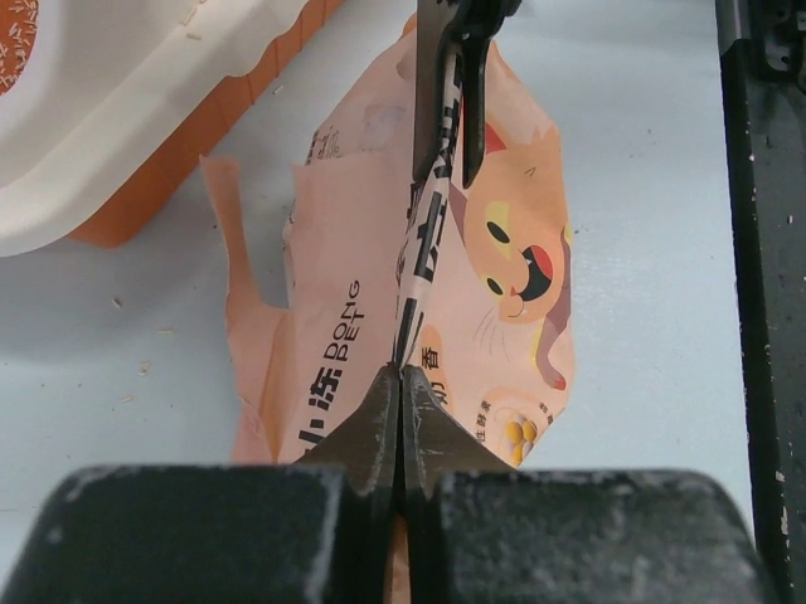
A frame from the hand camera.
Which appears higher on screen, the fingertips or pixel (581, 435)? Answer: In the image, the fingertips appear higher than pixel (581, 435).
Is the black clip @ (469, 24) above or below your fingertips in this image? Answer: In the image, the black clip @ (469, 24) is above the fingertips.
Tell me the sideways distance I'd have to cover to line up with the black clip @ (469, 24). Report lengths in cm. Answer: 2.0 cm right to line up with the black clip @ (469, 24).
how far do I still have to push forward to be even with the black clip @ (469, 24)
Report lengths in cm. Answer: About 7.1 cm, forward only.
